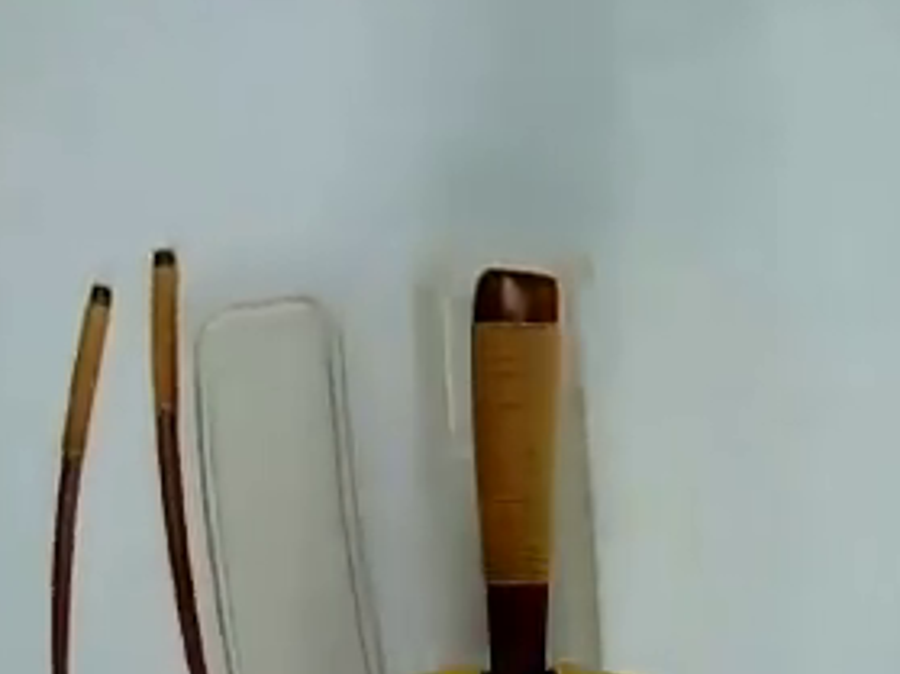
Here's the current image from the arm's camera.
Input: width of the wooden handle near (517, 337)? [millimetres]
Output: 15
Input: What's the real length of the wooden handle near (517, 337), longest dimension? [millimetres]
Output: 57
